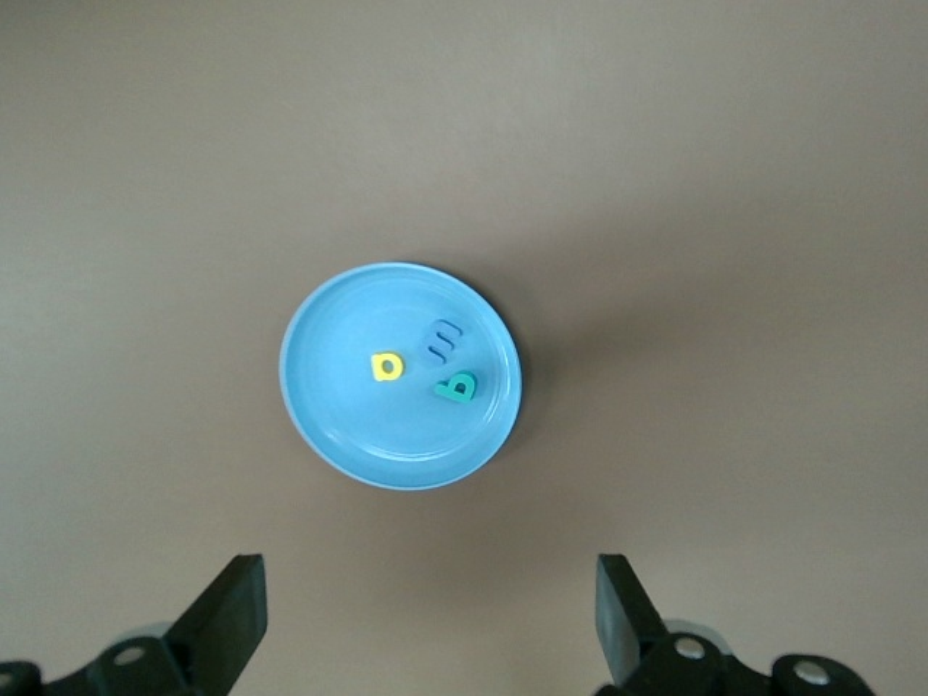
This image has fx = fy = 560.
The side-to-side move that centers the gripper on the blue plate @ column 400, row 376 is 47 mm to the left.
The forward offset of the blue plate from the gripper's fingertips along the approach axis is 312 mm.
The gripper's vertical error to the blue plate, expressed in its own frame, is 17 mm up.
